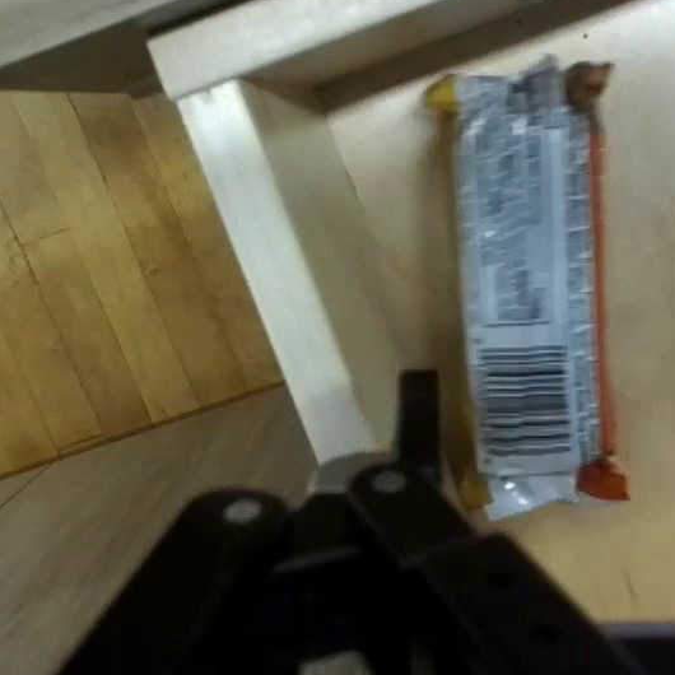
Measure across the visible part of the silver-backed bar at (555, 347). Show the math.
Physical size: about 11.6 cm
Opposite edges: (518, 74), (576, 497)
Size in pixels = sqrt((576 - 518)^2 + (497 - 74)^2) = 427 px
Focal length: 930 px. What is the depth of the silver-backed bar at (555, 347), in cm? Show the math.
Depth = focal length * physical size / size in pixels = 930 * 11.6 / 427 = 25.3 cm
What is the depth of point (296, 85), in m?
0.221
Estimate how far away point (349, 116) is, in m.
0.262
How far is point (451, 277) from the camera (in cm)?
27.1
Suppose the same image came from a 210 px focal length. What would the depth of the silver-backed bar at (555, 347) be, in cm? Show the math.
Depth = focal length * physical size / size in pixels = 210 * 11.6 / 427 = 5.7 cm
